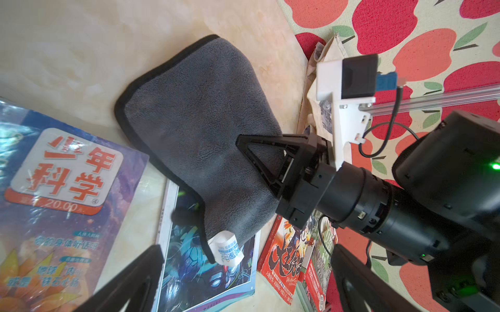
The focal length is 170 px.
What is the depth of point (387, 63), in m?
0.56
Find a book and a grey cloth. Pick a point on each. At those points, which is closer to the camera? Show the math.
Book: pixel (70, 176), depth ~ 13.6 cm
Grey cloth: pixel (185, 111), depth ~ 19.6 cm
Compare the depths: 13.6 < 19.6
Answer: book
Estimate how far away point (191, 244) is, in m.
0.22
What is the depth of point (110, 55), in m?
0.17
